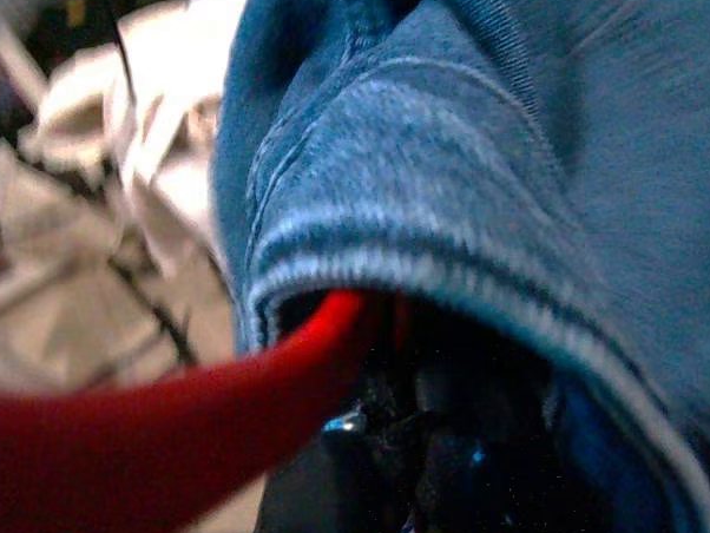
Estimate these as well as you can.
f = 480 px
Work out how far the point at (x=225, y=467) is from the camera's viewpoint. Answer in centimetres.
5.2 centimetres.
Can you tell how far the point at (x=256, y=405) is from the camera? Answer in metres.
0.054 metres.
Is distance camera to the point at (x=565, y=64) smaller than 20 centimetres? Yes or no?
Yes.
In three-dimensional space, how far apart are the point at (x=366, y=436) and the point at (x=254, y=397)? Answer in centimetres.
1.7 centimetres.
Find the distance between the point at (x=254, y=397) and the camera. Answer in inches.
2.1 inches.
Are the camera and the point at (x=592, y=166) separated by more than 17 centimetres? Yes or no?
No.
